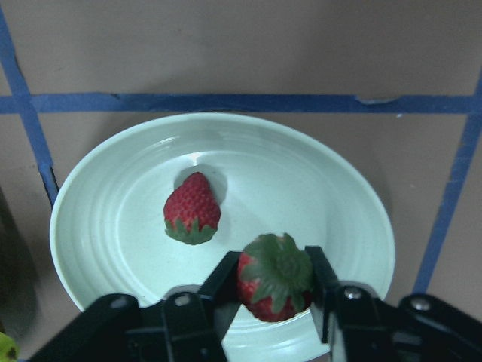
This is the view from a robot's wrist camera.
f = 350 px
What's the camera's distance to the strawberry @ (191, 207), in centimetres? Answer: 18.0 centimetres
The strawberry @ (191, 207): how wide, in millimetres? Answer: 28 millimetres
